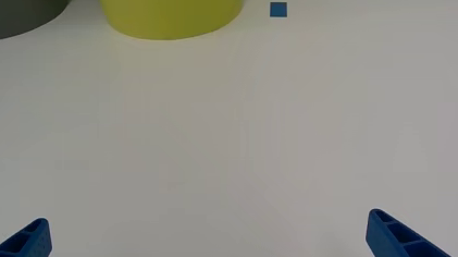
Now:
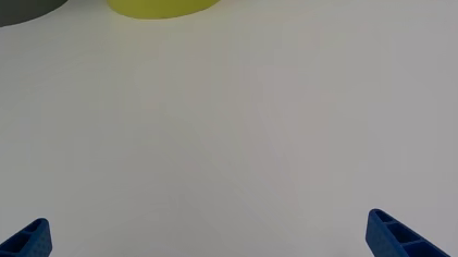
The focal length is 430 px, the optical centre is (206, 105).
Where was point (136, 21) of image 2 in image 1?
[138, 40]
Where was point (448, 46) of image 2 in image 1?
out of view
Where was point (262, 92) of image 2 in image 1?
[284, 138]
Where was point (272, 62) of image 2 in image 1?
[294, 99]
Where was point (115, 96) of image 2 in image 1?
[110, 135]
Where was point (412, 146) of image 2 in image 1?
out of view
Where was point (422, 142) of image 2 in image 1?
out of view
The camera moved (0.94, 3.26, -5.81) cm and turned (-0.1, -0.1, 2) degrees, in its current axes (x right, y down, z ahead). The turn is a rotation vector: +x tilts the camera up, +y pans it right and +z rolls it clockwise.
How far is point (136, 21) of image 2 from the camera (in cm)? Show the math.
In image 1: (138, 40)
Lens distortion: small
Without the rotation = (138, 40) rotated by (0.1, 0.1, -2) degrees = (137, 42)
Shift in y = 42 - 21 = 21 px
Pixels from centre = 42 - 105 = -63 px
Depth = (focal length · move down - pixels from centre · move ahead) / shift = (430 · 3.26 - (-63) · (-5.81)) / 21 = (1401.8 - 366.03) / 21 = 1035.77 / 21 = 49.3 cm
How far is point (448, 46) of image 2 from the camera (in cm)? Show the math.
In image 1: out of view, so can't triangulate
Depth by eye ≈ 40.5 cm
